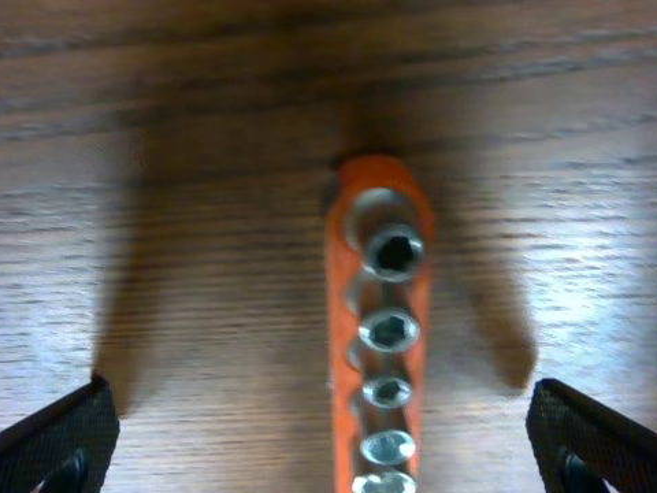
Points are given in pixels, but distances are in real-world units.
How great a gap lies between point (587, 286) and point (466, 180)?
35 mm

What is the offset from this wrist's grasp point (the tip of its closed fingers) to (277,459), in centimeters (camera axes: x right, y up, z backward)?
(-1.1, -1.8, -1.3)

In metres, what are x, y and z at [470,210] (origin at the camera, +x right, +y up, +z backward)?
(0.025, 0.006, -0.078)

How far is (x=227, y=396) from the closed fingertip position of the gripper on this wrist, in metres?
0.021

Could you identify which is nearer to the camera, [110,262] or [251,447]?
[110,262]

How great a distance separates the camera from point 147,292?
0.084 meters

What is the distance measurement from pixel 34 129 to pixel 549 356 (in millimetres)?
106

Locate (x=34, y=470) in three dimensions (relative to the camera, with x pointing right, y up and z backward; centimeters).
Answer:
(-4.7, -3.5, -6.9)

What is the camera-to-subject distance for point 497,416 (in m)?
0.104

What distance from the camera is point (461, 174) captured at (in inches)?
2.94

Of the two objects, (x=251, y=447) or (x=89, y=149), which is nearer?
(x=89, y=149)

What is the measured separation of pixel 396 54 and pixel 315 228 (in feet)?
0.101

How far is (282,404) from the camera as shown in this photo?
9.9cm

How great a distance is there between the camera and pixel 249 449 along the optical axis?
0.348 ft

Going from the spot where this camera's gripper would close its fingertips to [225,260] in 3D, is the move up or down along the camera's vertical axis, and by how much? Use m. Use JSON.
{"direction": "up", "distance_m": 0.031}

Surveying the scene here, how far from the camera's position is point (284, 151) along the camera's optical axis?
72 millimetres

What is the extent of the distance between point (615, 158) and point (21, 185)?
99mm

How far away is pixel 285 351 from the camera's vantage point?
92 mm

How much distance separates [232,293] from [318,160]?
31 millimetres

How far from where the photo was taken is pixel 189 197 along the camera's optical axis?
0.075m

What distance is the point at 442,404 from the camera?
3.97 inches

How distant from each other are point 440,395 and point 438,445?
17 millimetres

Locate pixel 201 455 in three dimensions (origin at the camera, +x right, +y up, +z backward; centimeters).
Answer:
(-3.1, -5.0, -10.6)

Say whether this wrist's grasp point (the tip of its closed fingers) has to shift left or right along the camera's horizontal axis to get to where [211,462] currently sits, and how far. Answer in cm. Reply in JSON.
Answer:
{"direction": "left", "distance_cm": 2.7}
